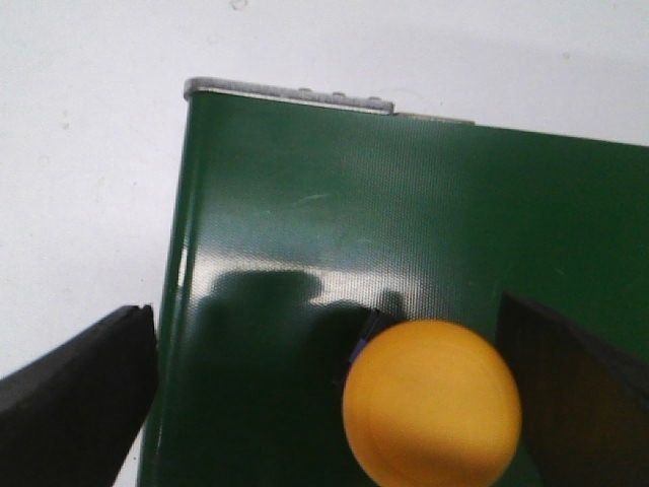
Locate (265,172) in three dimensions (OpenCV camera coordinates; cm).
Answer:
(-2.3, -1.8, 18.6)

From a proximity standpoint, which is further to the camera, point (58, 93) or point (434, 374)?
point (58, 93)

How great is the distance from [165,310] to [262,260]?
3.9 cm

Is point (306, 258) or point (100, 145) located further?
point (100, 145)

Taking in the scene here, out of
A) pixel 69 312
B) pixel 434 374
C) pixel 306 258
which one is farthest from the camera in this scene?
pixel 69 312

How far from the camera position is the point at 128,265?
0.244 metres

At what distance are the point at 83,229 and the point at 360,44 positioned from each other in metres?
0.169

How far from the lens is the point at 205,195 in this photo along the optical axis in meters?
0.184

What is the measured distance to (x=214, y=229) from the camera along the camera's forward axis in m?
0.183

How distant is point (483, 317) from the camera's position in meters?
0.186

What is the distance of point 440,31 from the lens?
0.269 m

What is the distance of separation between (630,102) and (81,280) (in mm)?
298

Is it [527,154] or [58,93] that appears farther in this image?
[58,93]

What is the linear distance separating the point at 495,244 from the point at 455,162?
0.113 feet

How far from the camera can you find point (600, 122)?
0.268m

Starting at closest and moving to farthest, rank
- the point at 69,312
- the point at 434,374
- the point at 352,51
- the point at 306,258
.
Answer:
the point at 434,374 < the point at 306,258 < the point at 69,312 < the point at 352,51

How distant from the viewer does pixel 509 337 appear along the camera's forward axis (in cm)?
10.5

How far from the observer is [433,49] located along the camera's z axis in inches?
10.50

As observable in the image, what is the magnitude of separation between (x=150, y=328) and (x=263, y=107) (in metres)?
0.107

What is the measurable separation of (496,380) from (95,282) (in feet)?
0.658

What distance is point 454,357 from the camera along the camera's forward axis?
0.347ft

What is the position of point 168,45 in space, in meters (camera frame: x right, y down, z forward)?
(-0.081, -0.091, 0.258)

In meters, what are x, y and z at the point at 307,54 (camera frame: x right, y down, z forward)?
(-0.009, -0.087, 0.260)
